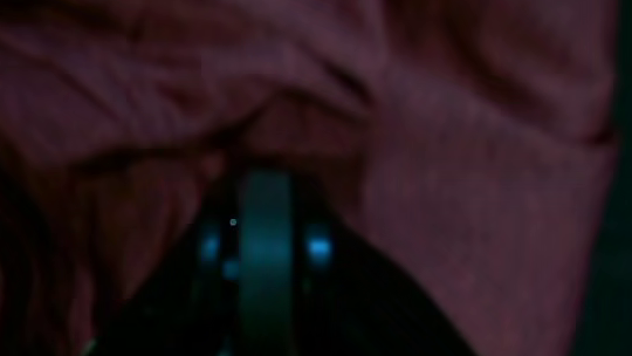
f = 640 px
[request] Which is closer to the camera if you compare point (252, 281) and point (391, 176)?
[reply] Point (252, 281).
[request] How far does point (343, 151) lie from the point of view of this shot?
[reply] Approx. 16.7 centimetres.
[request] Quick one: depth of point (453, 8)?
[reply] Approx. 16.1 centimetres.
